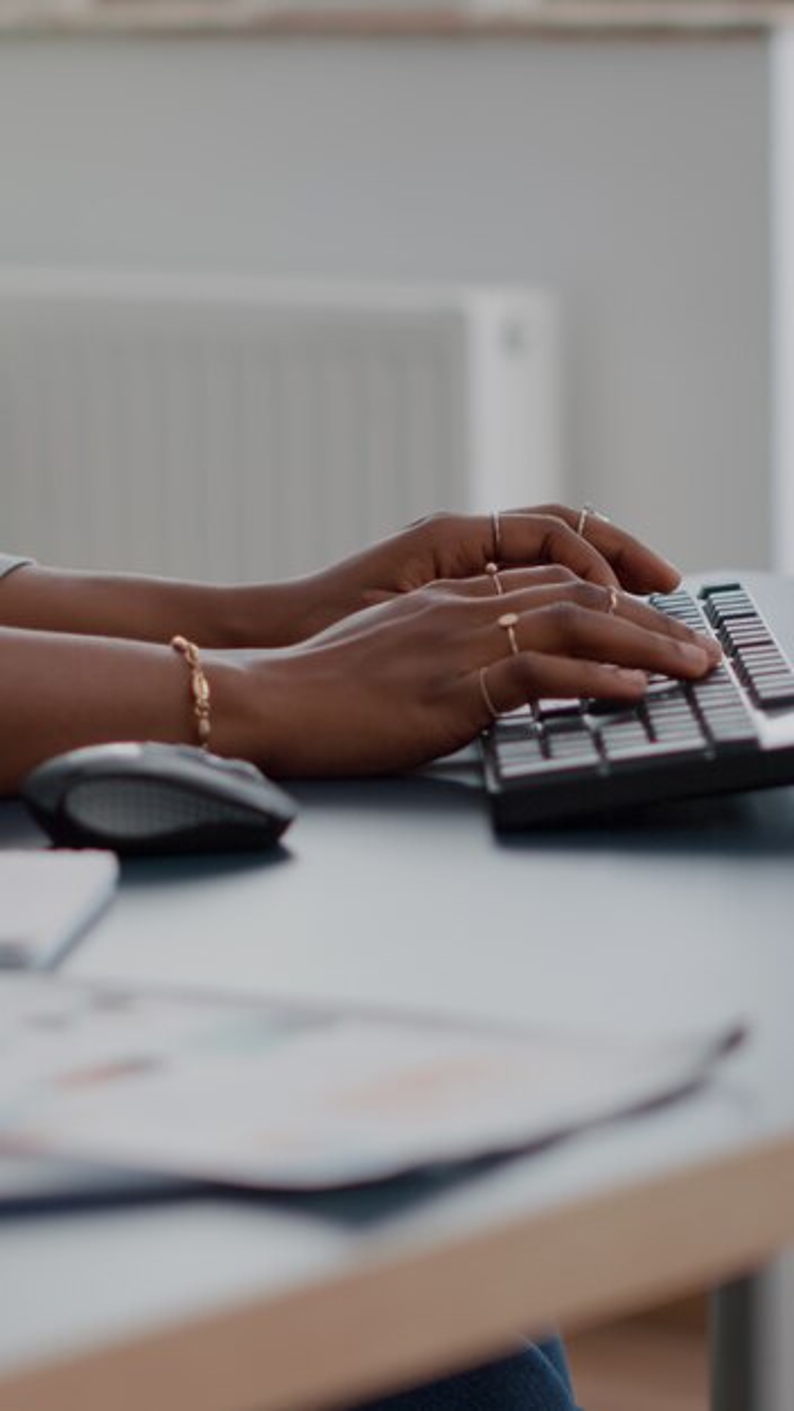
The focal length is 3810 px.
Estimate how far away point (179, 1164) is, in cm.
109.1
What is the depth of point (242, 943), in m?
1.325
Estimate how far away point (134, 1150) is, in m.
1.098
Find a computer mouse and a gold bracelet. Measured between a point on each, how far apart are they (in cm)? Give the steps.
Computer mouse: at (156, 801), depth ≈ 143.7 cm
Gold bracelet: at (197, 688), depth ≈ 158.0 cm
Gap across the image ≈ 4.4 cm
Depth gap = 158.0 − 143.7 = 14.3 cm
Straight-line distance = √(gap across the image² + depth gap²) = √(4.4² + 14.3²) = 15.0 cm
